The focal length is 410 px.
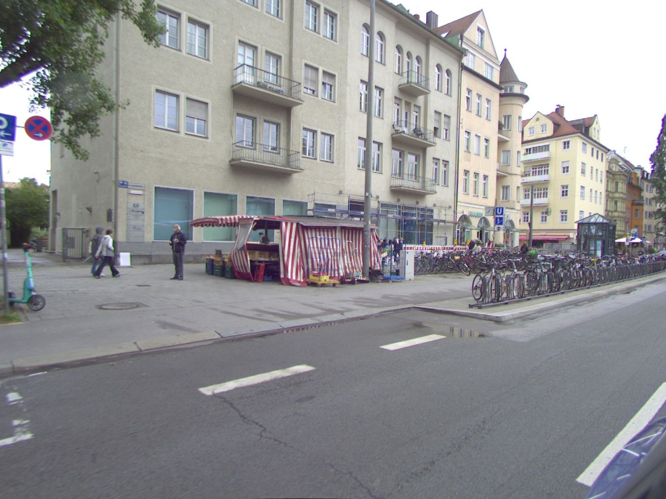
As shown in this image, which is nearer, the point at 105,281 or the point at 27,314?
the point at 27,314

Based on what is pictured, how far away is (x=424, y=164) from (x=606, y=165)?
178 feet

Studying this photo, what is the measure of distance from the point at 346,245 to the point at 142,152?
35.9ft

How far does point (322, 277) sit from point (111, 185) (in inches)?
469

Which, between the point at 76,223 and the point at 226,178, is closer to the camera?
the point at 226,178

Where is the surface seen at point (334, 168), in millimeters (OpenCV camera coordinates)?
(67, -5185, 27585)

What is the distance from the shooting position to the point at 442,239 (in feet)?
123

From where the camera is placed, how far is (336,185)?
27.8 meters

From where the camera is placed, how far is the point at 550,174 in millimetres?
66125

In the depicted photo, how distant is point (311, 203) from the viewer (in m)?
26.2

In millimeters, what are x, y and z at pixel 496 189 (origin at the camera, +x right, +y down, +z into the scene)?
(16986, -6072, 44481)

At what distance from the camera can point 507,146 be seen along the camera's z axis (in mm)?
46868

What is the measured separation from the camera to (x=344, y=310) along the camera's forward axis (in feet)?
28.8

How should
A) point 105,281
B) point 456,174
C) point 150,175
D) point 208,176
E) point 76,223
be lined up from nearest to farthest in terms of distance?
point 105,281 → point 150,175 → point 208,176 → point 76,223 → point 456,174

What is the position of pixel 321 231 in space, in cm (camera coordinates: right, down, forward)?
(-43, -59, 1411)

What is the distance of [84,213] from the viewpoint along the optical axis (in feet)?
72.9

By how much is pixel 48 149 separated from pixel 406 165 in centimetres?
2747

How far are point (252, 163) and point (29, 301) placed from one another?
15.9 metres

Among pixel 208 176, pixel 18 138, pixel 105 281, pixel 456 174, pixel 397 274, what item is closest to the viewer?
pixel 18 138

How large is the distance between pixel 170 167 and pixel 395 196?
18.1 metres

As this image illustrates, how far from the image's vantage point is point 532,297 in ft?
38.1

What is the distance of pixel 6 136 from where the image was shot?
6.42 meters
